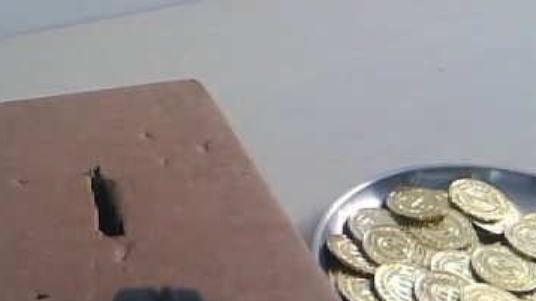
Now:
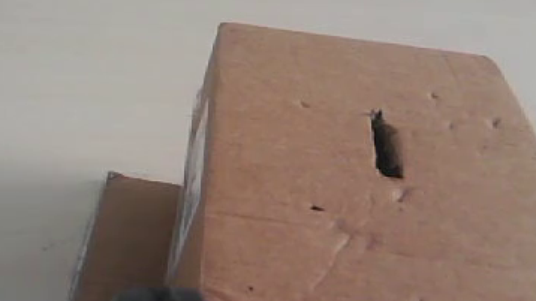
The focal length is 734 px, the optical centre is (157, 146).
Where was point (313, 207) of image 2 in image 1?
[38, 296]
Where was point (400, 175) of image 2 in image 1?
[122, 231]
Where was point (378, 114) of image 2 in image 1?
[96, 170]
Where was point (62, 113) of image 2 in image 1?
out of view
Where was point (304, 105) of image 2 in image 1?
[22, 182]
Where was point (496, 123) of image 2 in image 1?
[206, 146]
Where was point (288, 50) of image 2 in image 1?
[1, 125]
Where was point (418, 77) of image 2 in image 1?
[131, 118]
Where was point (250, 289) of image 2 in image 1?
out of view
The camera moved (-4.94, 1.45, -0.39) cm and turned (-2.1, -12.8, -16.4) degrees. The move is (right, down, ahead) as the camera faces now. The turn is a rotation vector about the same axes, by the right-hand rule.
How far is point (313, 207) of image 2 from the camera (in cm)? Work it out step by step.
Same point in image 1: (38, 296)
Lens distortion: small
Corrected for the turn = (38, 296) rotated by (2.1, 12.8, 16.4) degrees = (168, 251)
Parallax in x = 168 − 313 = -145 px
Pixels from centre = 168 − 157 = 11 px
Depth = (focal length × move right − pixels from centre × move ahead) / parallax = (734 × (-4.94) − 11 × (-0.39)) / (-145) = (-3625.96 − (-4.29)) / (-145) = -3621.67 / (-145) = 25.0 cm
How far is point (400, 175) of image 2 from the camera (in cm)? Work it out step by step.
Same point in image 1: (122, 231)
Lens distortion: small
Corrected for the turn = (122, 231) rotated by (2.1, 12.8, 16.4) degrees = (266, 215)
Parallax in x = 266 − 400 = -134 px
Pixels from centre = 266 − 157 = 109 px
Depth = (focal length × move right − pixels from centre × move ahead) / parallax = (734 × (-4.94) − 109 × (-0.39)) / (-134) = (-3625.96 − (-42.51)) / (-134) = -3583.45 / (-134) = 26.7 cm
